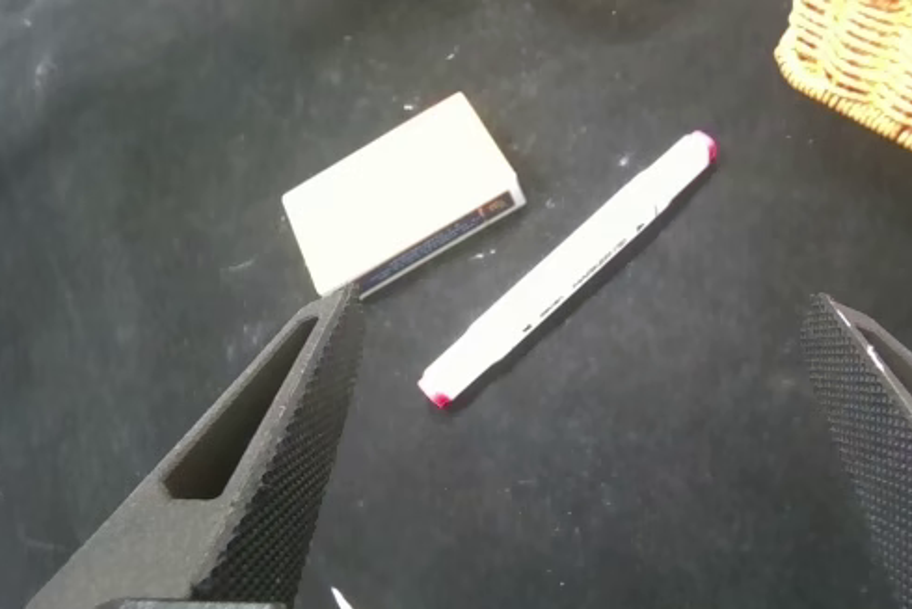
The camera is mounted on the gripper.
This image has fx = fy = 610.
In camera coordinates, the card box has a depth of 26 centimetres.
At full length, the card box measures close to 9 centimetres.
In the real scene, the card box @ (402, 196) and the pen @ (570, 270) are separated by 8 centimetres, point to point.
